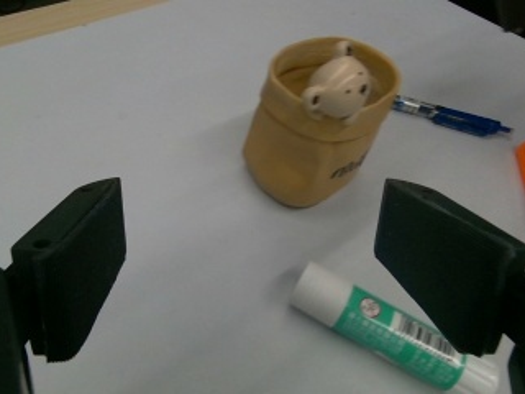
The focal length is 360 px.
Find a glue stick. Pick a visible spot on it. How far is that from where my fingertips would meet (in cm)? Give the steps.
Where the fingertips would meet: pixel (260, 217), depth: about 11.2 cm
Glue stick: pixel (389, 337), depth: about 16.6 cm
Ahead = object depth - fingertip depth = 16.6 - 11.2 = 5.4 cm
Right of the fingertips: about 6.6 cm
Down from the fingertips: about 6.0 cm
Total distance = sqrt(ahead^2 + right^2 + down^2) = sqrt(5.4^2 + 6.6^2 + 6.0^2) = 10.4 cm
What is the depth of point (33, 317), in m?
0.07
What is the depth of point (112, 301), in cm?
19.1
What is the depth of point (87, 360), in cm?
17.3
